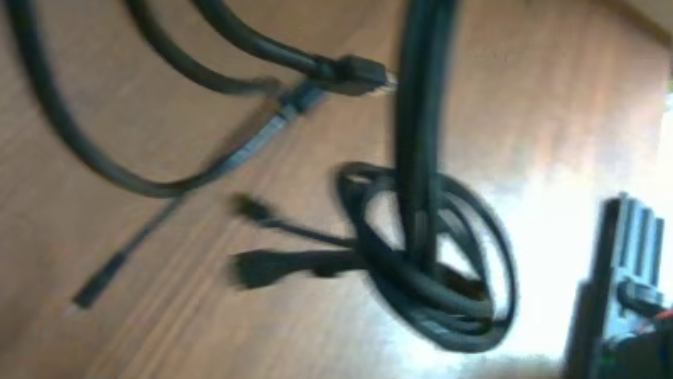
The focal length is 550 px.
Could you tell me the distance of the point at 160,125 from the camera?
1.482 ft

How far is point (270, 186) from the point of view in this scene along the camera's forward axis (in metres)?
0.459

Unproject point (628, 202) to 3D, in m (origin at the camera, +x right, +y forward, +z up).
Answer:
(0.313, 0.570, -0.014)

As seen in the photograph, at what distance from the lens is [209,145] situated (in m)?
0.457

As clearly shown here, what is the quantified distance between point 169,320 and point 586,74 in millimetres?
563

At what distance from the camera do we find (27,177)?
0.400 metres

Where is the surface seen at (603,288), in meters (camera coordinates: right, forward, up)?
(0.260, 0.514, -0.096)

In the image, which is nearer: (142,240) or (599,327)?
(142,240)

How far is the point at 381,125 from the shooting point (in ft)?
1.726

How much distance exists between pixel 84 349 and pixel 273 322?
0.128m

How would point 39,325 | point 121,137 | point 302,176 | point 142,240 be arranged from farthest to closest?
point 302,176
point 121,137
point 142,240
point 39,325

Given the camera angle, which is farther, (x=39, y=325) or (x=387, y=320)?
(x=387, y=320)

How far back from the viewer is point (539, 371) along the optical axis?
462mm

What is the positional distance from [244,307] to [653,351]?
0.320 meters

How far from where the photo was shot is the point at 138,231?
1.335 ft

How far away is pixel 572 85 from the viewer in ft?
2.137

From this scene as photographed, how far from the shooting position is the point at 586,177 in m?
0.589

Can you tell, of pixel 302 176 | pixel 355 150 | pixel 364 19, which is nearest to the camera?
pixel 302 176

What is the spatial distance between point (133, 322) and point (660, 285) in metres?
0.489

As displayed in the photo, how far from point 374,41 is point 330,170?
16.8 cm

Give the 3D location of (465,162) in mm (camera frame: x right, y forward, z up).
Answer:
(128, 541, 26)

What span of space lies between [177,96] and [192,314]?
18.6 centimetres
